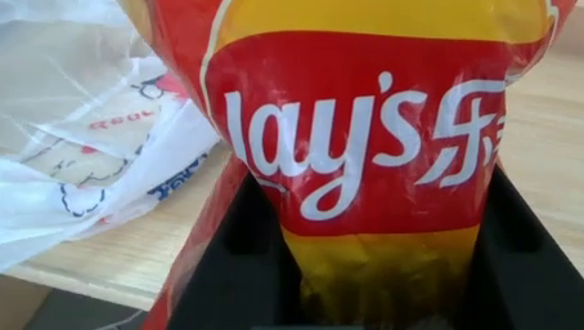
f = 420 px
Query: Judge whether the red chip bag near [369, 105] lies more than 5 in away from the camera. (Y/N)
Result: N
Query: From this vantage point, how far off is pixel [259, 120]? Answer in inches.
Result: About 2.8 in
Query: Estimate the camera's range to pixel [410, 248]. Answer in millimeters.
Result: About 76 mm
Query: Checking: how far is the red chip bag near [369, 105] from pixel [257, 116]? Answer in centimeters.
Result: About 1.9 cm
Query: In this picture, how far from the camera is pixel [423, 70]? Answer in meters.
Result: About 0.062 m
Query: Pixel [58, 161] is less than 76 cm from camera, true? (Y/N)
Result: Y
